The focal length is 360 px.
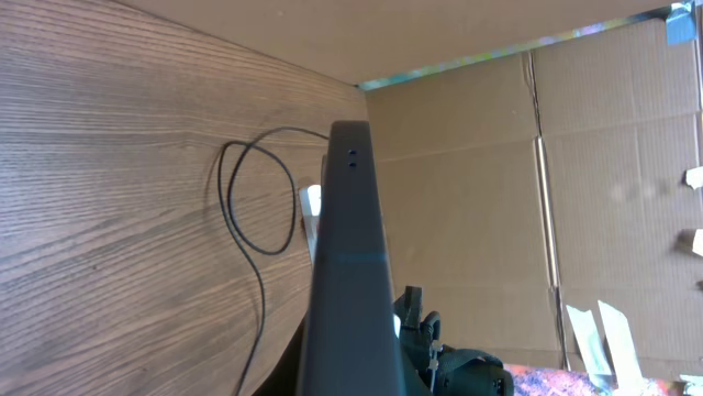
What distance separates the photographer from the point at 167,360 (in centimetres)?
43.3

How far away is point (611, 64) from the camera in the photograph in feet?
2.587

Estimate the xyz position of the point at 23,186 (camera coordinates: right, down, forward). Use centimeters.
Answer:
(-30.5, -1.1, 32.8)

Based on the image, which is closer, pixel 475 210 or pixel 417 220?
pixel 475 210

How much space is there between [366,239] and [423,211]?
37.77 inches

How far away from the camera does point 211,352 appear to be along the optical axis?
490 millimetres

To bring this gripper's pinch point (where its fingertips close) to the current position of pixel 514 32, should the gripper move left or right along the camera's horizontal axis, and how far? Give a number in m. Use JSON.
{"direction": "right", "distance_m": 0.338}

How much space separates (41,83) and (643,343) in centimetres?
117.9

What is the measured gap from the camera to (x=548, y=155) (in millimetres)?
863

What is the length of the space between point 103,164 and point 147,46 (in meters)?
0.169

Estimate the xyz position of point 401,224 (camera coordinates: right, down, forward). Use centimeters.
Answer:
(14.5, 7.8, 105.9)

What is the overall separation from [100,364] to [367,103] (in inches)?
34.55

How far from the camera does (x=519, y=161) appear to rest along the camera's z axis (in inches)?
35.17

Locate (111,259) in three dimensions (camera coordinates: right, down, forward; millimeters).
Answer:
(-265, 66, 389)

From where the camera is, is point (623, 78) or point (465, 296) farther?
point (465, 296)

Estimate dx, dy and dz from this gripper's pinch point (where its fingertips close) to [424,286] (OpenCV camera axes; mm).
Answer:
(213, 225, 954)

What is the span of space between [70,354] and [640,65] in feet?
3.579

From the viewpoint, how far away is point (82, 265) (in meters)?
0.364

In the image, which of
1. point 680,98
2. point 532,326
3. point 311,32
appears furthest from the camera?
point 532,326

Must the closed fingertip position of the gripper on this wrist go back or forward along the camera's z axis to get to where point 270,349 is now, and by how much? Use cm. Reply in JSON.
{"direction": "back", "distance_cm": 2.6}

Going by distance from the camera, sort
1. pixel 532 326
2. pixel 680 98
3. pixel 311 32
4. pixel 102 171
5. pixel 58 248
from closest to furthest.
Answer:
1. pixel 58 248
2. pixel 102 171
3. pixel 311 32
4. pixel 680 98
5. pixel 532 326

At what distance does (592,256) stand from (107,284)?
96.0cm

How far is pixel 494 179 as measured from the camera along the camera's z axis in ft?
3.030

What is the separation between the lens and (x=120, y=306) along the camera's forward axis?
0.391 meters

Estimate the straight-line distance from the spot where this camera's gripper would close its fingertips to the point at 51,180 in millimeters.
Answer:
392

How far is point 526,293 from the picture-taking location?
92.1 cm

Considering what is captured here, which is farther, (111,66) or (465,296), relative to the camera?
(465,296)
